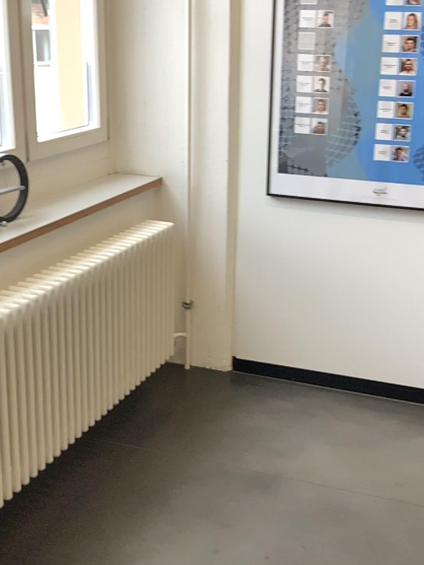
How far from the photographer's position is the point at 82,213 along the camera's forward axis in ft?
10.5

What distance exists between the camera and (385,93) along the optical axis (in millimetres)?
3239

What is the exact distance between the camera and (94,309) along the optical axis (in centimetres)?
302

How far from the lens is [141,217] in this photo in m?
3.44

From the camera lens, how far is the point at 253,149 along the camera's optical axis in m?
3.53

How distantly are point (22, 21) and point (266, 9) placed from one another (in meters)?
0.96

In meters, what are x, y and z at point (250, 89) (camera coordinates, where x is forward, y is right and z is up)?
(3.45, 0.15, 0.79)

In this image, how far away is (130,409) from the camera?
347cm

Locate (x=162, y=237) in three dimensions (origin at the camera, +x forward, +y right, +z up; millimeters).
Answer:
(3473, -202, 184)

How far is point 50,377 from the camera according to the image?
2794 mm

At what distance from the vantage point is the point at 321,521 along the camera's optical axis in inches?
109

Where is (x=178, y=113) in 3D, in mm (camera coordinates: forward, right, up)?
(3584, -142, 712)

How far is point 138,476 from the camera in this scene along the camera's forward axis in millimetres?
3010

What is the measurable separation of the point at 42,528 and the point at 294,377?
1.44 m

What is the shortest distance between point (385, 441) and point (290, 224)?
0.96 m
